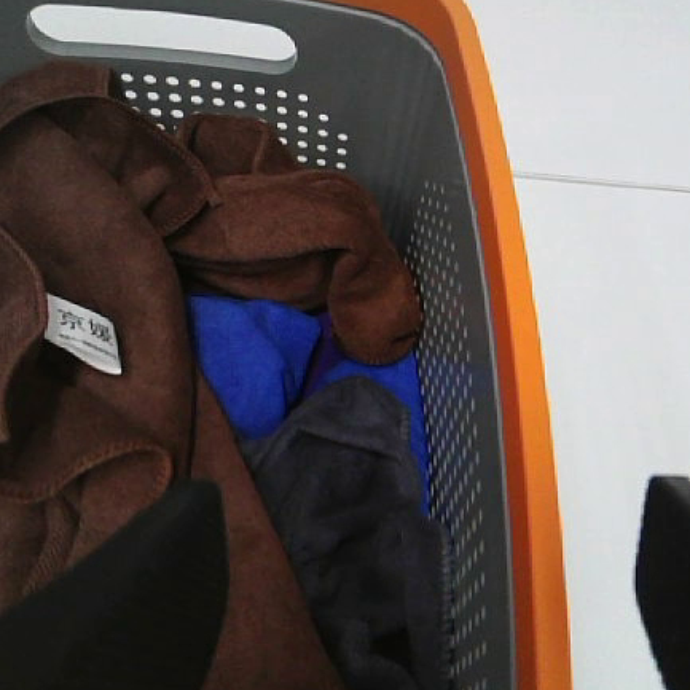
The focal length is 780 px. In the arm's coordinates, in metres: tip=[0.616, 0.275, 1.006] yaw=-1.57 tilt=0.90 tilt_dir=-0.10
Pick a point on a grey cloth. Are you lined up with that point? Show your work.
Grey cloth: at (335, 474)
Going straight down, the gripper lands at: (351, 674)
Offset right in the picture ≈ -0.009 m
Offset up in the picture ≈ 0.082 m
Picture right, in the arm's axes = (cos(yaw), sin(yaw)) = (cos(-1.57), sin(-1.57)) = (0.001, -1.000)
Picture up, in the arm's axes = (-sin(yaw), cos(yaw)) = (1.000, 0.001)
Move = offset right × picture right + offset up × picture up = -0.009 × (0.001, -1.000) + 0.082 × (1.000, 0.001) = (0.082, 0.009) m
Goal = tip + move = (0.616, 0.275) + (0.082, 0.009) = (0.698, 0.284) m
Length of the move = √(0.082² + 0.009²) = 0.082 m
Lined up (within 0.02 m)? 0.082 ≥ 0.02, so no
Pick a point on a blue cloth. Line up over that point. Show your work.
Blue cloth: at (254, 346)
Going straight down, the gripper lands at: (351, 674)
Offset right in the picture ≈ -0.050 m
Offset up in the picture ≈ 0.141 m
Picture right, in the arm's axes = (cos(yaw), sin(yaw)) = (cos(-1.57), sin(-1.57)) = (0.001, -1.000)
Picture up, in the arm's axes = (-sin(yaw), cos(yaw)) = (1.000, 0.001)
Move = offset right × picture right + offset up × picture up = -0.050 × (0.001, -1.000) + 0.141 × (1.000, 0.001) = (0.141, 0.050) m
Goal = tip + move = (0.616, 0.275) + (0.141, 0.050) = (0.757, 0.325) m
Length of the move = √(0.141² + 0.050²) = 0.150 m
Lined up to begin with (within 0.02 m)? 0.150 ≥ 0.02, so no
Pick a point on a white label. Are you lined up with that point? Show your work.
White label: at (77, 330)
Going straight down, the gripper lands at: (351, 674)
Offset right in the picture ≈ -0.109 m
Offset up in the picture ≈ 0.113 m
Picture right, in the arm's axes = (cos(yaw), sin(yaw)) = (cos(-1.57), sin(-1.57)) = (0.001, -1.000)
Picture up, in the arm's axes = (-sin(yaw), cos(yaw)) = (1.000, 0.001)
Move = offset right × picture right + offset up × picture up = -0.109 × (0.001, -1.000) + 0.113 × (1.000, 0.001) = (0.113, 0.109) m
Goal = tip + move = (0.616, 0.275) + (0.113, 0.109) = (0.729, 0.384) m
Length of the move = √(0.113² + 0.109²) = 0.157 m
Lined up (within 0.02 m)? 0.157 ≥ 0.02, so no
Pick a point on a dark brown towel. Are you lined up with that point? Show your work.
Dark brown towel: at (62, 192)
Going straight down, the gripper lands at: (351, 674)
Offset right in the picture ≈ -0.135 m
Offset up in the picture ≈ 0.189 m
Picture right, in the arm's axes = (cos(yaw), sin(yaw)) = (cos(-1.57), sin(-1.57)) = (0.001, -1.000)
Picture up, in the arm's axes = (-sin(yaw), cos(yaw)) = (1.000, 0.001)
Move = offset right × picture right + offset up × picture up = -0.135 × (0.001, -1.000) + 0.189 × (1.000, 0.001) = (0.189, 0.135) m
Goal = tip + move = (0.616, 0.275) + (0.189, 0.135) = (0.805, 0.410) m
Length of the move = √(0.189² + 0.135²) = 0.232 m
Lined up (within 0.02 m)? 0.232 ≥ 0.02, so no
